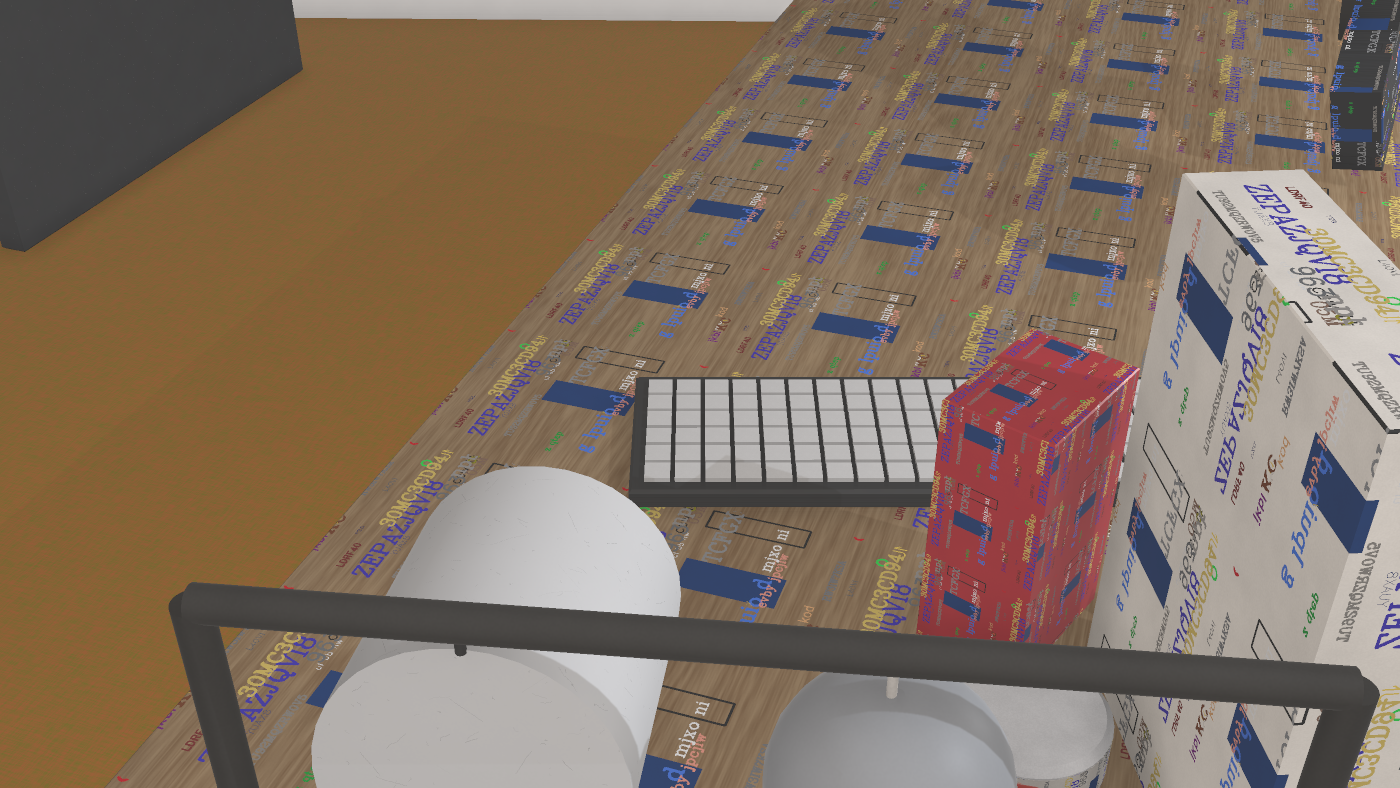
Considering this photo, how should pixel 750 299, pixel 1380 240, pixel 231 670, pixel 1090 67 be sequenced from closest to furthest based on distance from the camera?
pixel 231 670, pixel 750 299, pixel 1380 240, pixel 1090 67

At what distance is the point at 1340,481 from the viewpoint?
20.14 inches

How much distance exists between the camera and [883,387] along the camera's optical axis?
3.241ft

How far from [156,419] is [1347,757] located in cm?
199.8

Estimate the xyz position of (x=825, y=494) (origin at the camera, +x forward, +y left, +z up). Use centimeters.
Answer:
(89.9, -7.7, -6.2)

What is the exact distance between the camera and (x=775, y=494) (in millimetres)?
899

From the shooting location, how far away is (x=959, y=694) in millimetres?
373

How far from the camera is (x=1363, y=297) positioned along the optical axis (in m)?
0.550

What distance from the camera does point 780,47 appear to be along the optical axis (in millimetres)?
1563

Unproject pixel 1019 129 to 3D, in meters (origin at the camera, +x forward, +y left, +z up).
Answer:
(1.385, -0.303, 0.251)

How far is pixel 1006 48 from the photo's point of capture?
1.561 meters

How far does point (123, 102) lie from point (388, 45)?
2.607 feet

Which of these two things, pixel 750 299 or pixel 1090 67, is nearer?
pixel 750 299

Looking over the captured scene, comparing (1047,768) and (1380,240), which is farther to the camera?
(1380,240)

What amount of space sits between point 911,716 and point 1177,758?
366 mm

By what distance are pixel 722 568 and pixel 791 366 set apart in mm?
225

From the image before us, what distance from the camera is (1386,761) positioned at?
571 millimetres
